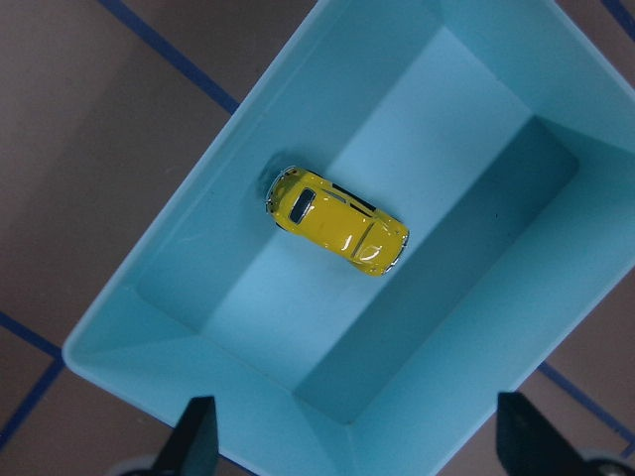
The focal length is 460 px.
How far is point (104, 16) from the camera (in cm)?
31.0
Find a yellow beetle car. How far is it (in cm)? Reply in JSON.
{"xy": [308, 205], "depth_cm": 31.5}
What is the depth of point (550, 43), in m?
0.263
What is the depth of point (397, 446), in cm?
34.7
